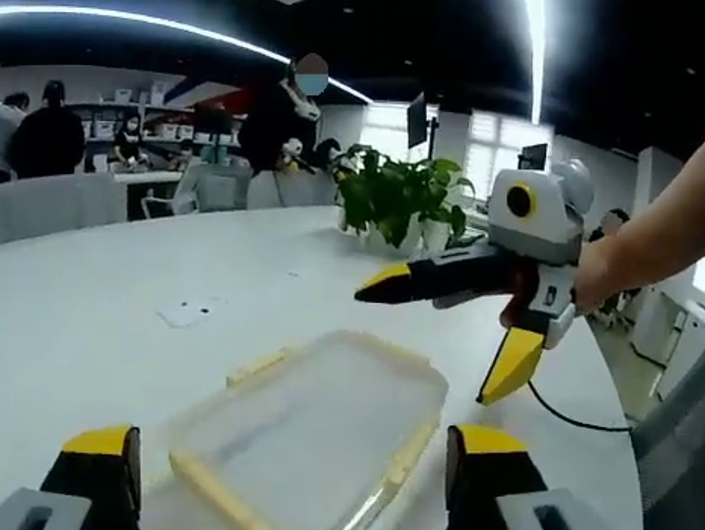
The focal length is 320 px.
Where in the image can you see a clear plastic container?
(312,433)

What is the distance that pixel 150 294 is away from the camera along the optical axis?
0.39m

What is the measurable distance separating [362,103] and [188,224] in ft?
19.39

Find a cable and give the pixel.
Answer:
(580, 424)

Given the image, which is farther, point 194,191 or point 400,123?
point 400,123

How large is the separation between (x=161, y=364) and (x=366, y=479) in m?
0.22

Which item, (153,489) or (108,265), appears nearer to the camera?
(153,489)

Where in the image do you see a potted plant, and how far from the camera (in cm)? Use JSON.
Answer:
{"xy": [400, 196], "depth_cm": 75.1}

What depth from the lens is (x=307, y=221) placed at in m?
1.10

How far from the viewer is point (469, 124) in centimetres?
529.0

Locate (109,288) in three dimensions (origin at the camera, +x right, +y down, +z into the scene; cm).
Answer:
(-36.2, 3.1, 37.9)

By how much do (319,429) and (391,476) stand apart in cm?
12.3

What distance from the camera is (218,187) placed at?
268.1cm

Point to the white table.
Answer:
(27, 353)

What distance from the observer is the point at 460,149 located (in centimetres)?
546.2

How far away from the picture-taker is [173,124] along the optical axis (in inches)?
175.26

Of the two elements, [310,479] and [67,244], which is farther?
[67,244]

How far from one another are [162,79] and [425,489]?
20.252ft

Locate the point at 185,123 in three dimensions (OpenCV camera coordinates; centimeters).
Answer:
(-278.3, -250.0, 458.6)

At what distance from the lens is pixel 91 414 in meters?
0.17

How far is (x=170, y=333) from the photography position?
1.040 ft
